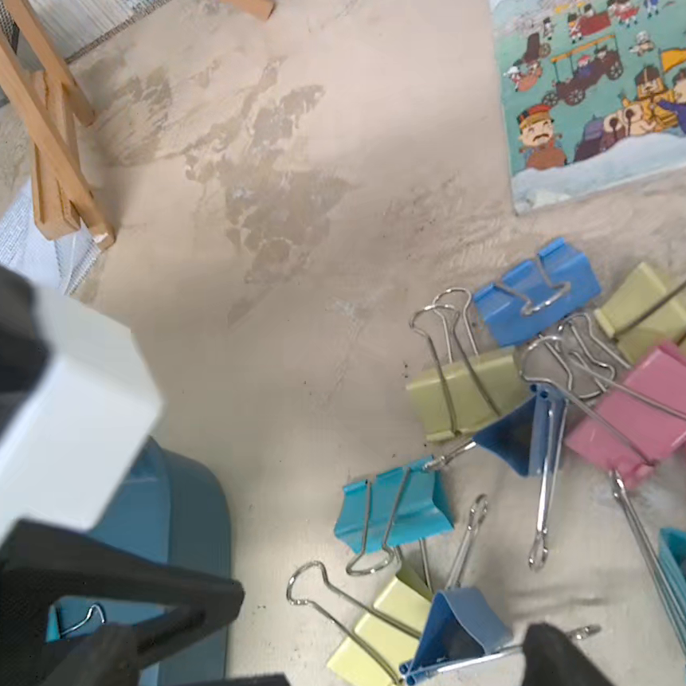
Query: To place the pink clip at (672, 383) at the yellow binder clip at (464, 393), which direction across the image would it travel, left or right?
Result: left
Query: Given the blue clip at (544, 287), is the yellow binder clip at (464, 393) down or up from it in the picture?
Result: down
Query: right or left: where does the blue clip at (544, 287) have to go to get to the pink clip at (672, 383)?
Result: right
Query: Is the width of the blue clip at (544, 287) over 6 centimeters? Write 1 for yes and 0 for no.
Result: 0
